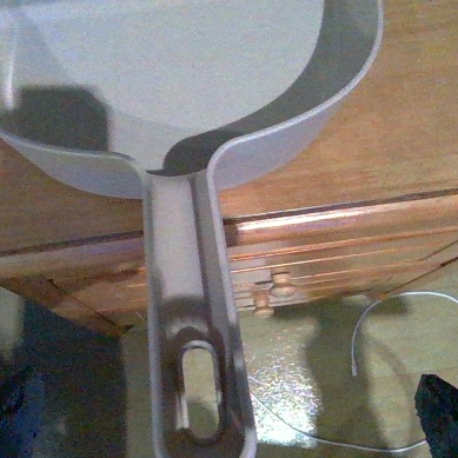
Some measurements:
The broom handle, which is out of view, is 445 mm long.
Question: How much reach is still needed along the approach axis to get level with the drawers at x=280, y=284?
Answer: around 29.3cm

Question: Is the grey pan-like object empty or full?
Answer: It is empty.

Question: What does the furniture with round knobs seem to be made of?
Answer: Wood

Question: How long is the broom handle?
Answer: 445 mm

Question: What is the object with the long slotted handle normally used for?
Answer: Scooping or sweeping up debris

